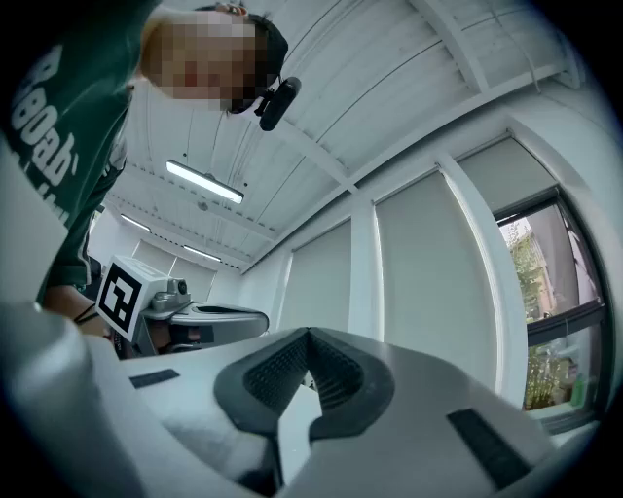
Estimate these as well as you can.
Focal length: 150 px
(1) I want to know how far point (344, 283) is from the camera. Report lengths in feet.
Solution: About 5 ft.
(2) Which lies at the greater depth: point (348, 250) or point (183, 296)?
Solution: Point (348, 250).
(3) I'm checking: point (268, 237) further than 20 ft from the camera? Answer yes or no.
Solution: No.
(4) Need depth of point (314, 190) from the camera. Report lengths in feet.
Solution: About 6 ft.
